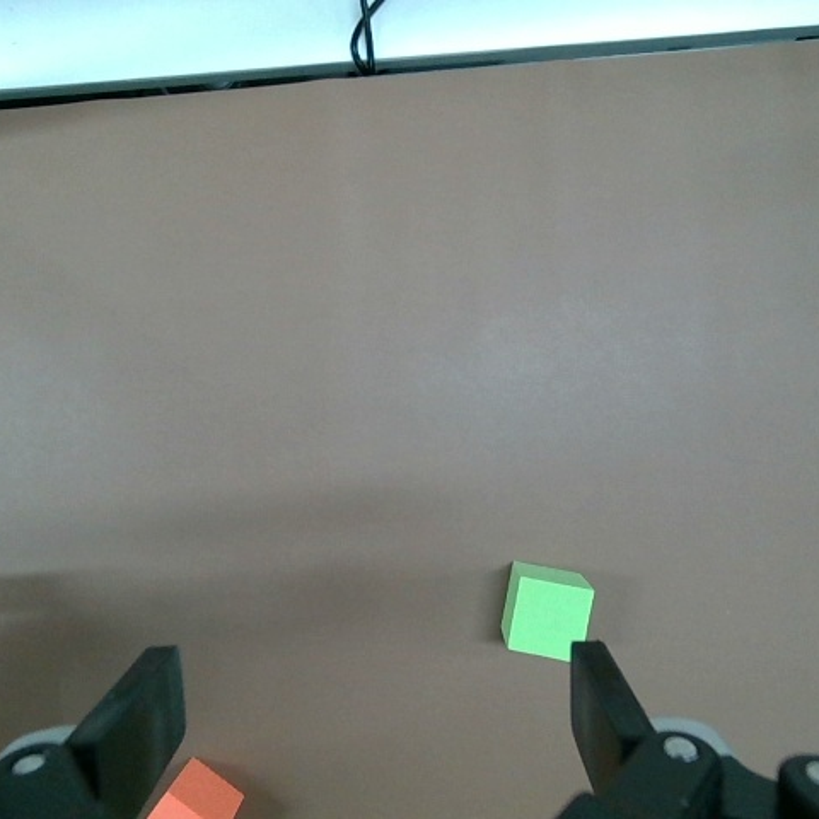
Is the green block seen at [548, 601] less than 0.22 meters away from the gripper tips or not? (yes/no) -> No
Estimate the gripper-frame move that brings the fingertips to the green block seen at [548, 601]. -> Right: 0.115 meters, down: 0.133 meters, forward: 0.350 meters
